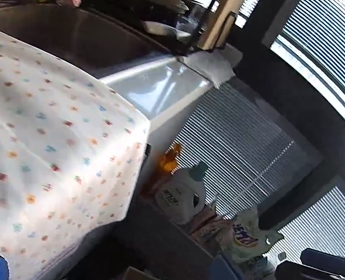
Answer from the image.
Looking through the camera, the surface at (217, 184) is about 0.940 m away.
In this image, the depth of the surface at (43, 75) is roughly 0.276 m.
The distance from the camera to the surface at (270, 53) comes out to 0.688 m.
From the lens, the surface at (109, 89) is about 0.311 m away.
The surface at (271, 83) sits 0.725 m from the camera.
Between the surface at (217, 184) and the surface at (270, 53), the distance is 0.494 m.
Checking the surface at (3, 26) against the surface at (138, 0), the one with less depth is the surface at (3, 26).
